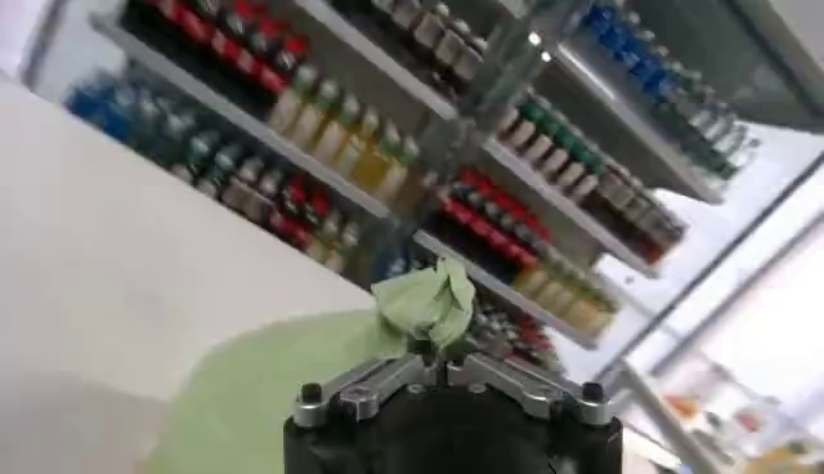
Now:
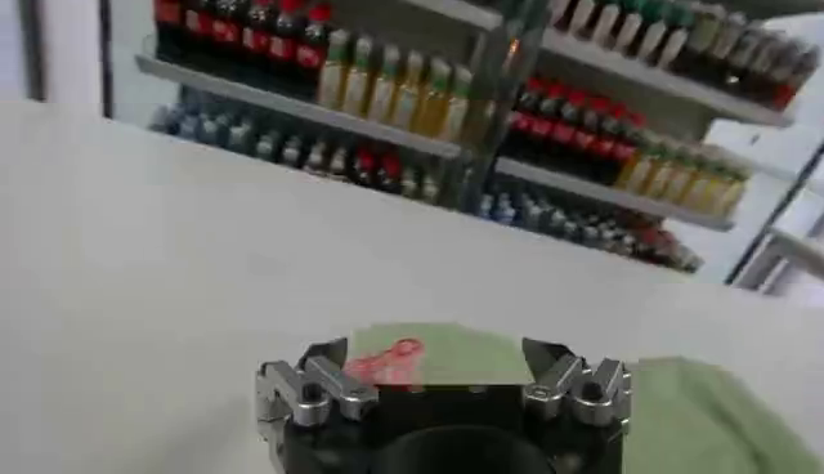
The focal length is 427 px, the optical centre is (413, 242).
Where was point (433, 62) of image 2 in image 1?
[387, 126]
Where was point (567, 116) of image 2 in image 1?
[488, 213]
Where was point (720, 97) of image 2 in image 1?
[610, 238]
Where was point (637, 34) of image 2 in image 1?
[562, 166]
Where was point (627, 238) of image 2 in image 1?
[511, 334]
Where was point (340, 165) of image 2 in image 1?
[270, 188]
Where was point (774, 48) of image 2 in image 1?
[656, 214]
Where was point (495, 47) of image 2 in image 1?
[444, 133]
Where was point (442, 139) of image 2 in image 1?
[375, 197]
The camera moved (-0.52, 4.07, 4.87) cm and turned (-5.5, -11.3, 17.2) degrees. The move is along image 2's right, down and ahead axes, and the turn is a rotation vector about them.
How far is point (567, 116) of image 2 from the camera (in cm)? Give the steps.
Match in image 1: (488, 213)
Lens distortion: small
Corrected for the turn = (488, 213) rotated by (5.5, 11.3, -17.2) degrees = (560, 134)
Disparity in y = 134 - 116 = 18 px
Pixels from centre = 134 - 242 = -108 px
Depth = (focal length × move down - pixels from centre × move ahead) / disparity = (427 × 4.07 - (-108) × 4.87) / 18 = (1737.89 - (-525.96)) / 18 = 2263.85 / 18 = 125.8 cm
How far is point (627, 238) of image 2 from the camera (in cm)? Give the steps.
Match in image 1: (511, 334)
Lens distortion: small
Corrected for the turn = (511, 334) rotated by (5.5, 11.3, -17.2) degrees = (621, 250)
Disparity in y = 250 - 238 = 12 px
Pixels from centre = 250 - 242 = 8 px
Depth = (focal length × move down - pixels from centre × move ahead) / disparity = (427 × 4.07 - 8 × 4.87) / 12 = (1737.89 - 38.96) / 12 = 1698.93 / 12 = 141.6 cm
